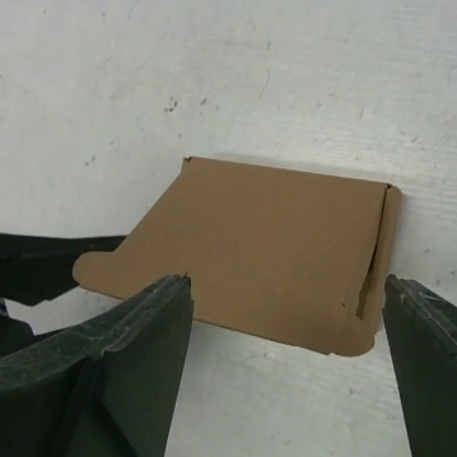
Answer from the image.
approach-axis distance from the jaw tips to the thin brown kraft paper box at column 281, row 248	0.055 metres
